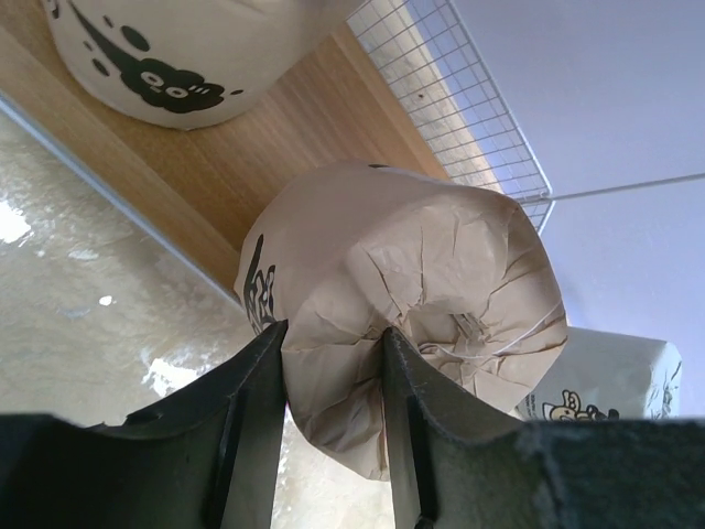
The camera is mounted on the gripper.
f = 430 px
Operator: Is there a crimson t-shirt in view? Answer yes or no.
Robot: No
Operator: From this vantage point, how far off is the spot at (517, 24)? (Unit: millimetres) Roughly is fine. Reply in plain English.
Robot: The range from the camera to the spot at (517, 24) is 320 millimetres.
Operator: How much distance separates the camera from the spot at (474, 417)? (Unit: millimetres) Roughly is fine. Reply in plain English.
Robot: The camera's distance to the spot at (474, 417) comes out to 75 millimetres.
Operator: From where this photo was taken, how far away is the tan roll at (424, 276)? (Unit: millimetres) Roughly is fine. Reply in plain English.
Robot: The depth of the tan roll at (424, 276) is 129 millimetres.
